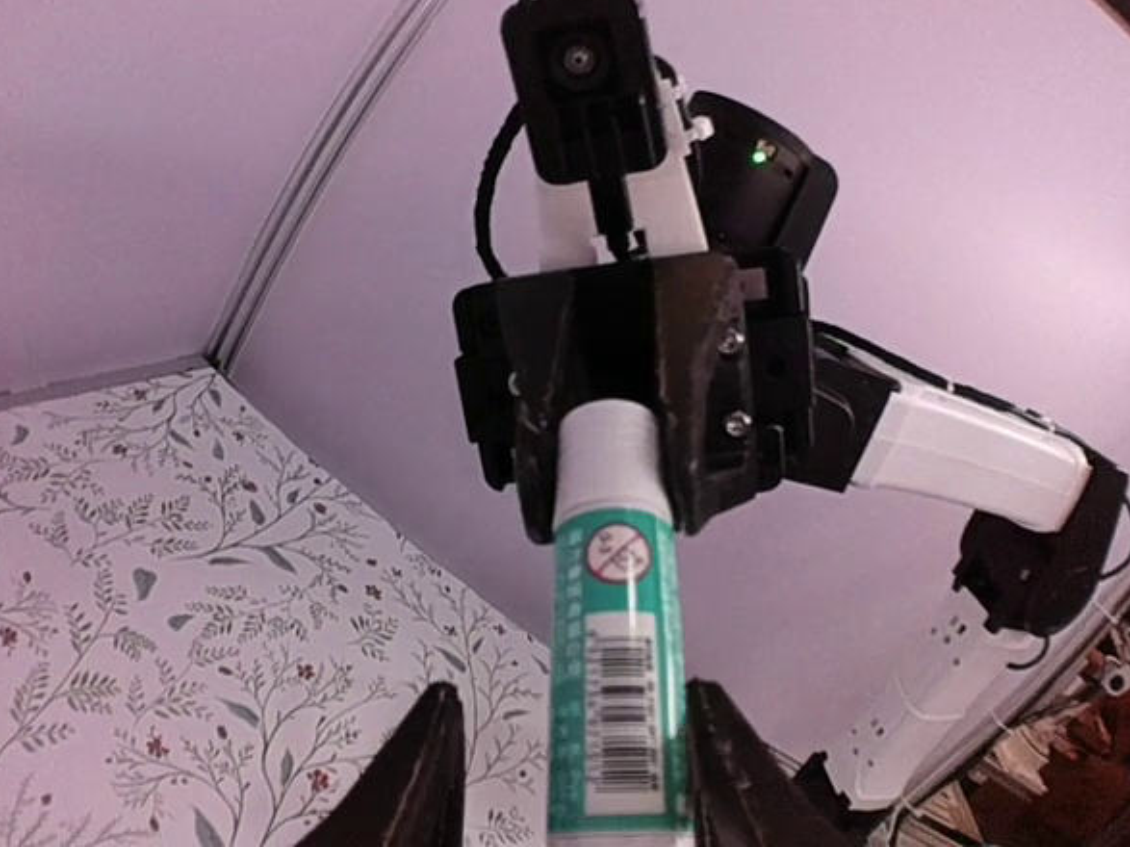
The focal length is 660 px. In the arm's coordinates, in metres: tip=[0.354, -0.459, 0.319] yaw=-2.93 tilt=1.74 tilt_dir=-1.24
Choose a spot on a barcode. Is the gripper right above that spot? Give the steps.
Barcode: pixel (622, 655)
Spot straight below the gripper: (574, 709)
Error right in the image ≈ -0.005 m (measured parallel to the ground, though from here the point appears right of the landing spot)
Error up in the image ≈ -0.009 m (measured parallel to the ground, though from here the point appears above the landing spot)
Image right, in the arm's axes = (cos(yaw), sin(yaw)) = (cos(-2.93), sin(-2.93)) = (-0.978, -0.210)
Image up, in the arm's axes = (-sin(yaw), cos(yaw)) = (0.210, -0.978)
Move = error right · image right + error up · image up = -0.005 · (-0.978, -0.210) + (-0.009) · (0.210, -0.978) = (0.003, 0.010) m
Goal = tip + move = (0.354, -0.459) + (0.003, 0.010) = (0.357, -0.449) m
Length of the move = √(0.003² + 0.010²) = 0.010 m
Lined up (within 0.02 m)? 0.010 < 0.02, so yes
